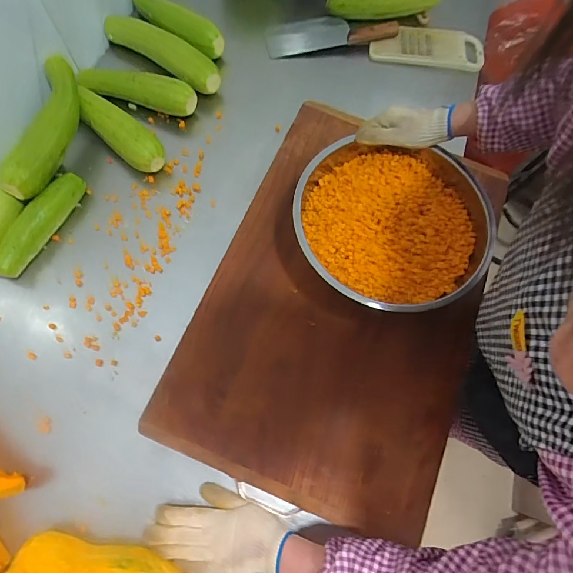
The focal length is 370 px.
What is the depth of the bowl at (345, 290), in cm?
60.8
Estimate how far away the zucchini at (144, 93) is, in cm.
74.4
